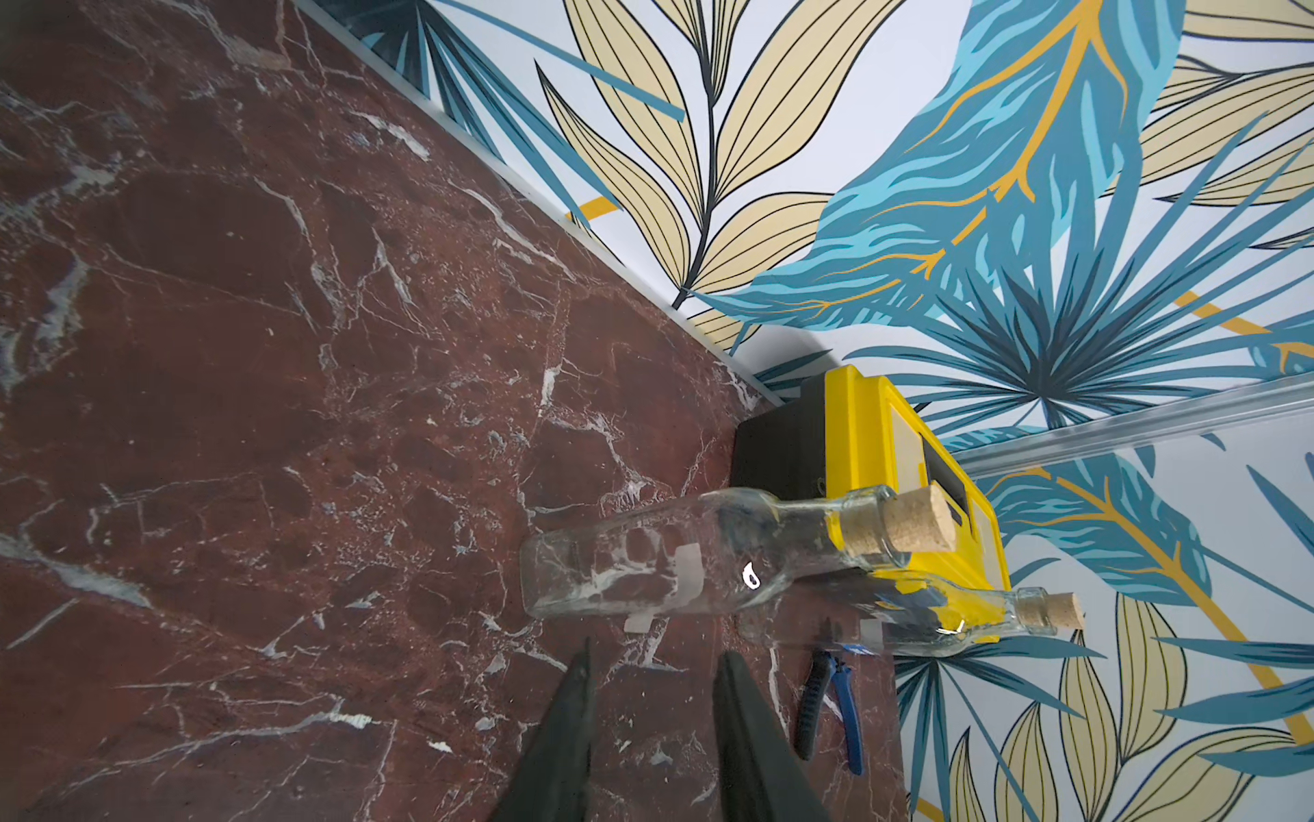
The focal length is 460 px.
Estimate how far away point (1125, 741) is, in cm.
52.4
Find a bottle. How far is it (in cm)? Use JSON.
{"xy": [714, 552], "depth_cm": 21.6}
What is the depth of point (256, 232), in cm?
28.5
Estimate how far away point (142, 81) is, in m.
0.27
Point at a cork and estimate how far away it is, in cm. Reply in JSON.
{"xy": [919, 529], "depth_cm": 16.6}
